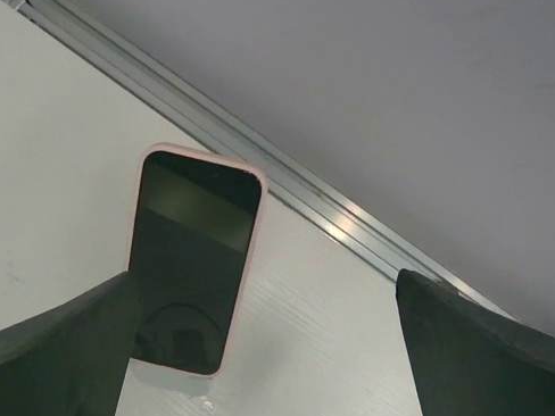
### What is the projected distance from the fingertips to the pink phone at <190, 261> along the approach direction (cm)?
7.6 centimetres

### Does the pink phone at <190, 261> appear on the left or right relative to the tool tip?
left

